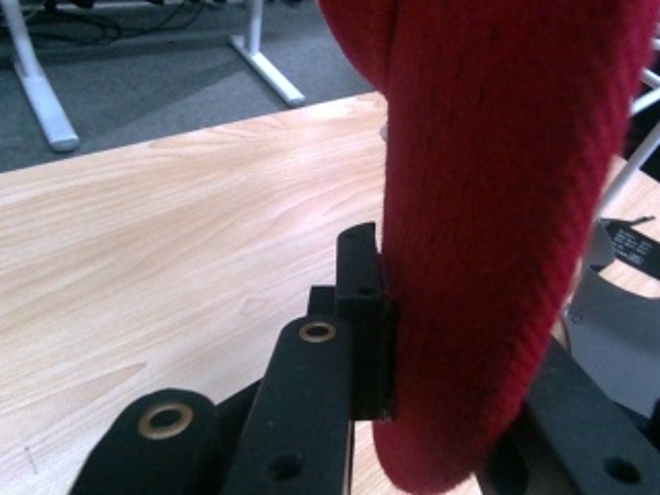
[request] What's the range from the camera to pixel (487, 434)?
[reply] 2.5 inches
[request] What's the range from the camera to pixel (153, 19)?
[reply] 72.5 inches
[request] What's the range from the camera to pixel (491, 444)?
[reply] 2.6 inches
